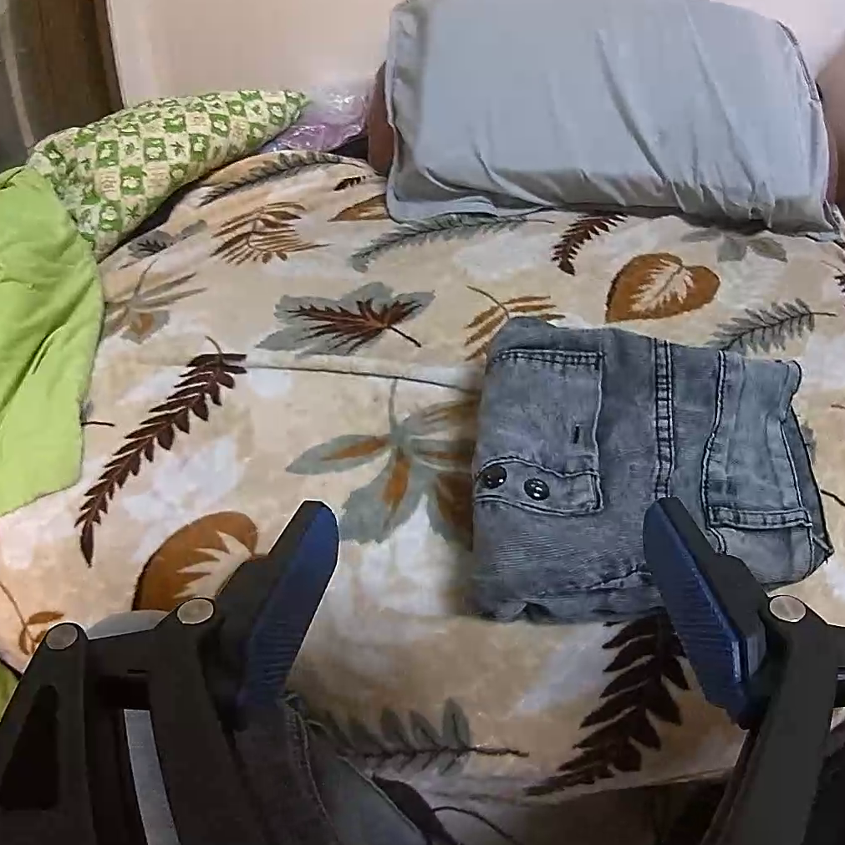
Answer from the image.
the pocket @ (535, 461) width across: 8.4cm
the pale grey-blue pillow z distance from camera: 65.7cm
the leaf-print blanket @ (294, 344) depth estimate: 51.5cm
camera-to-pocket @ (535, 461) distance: 35.7cm
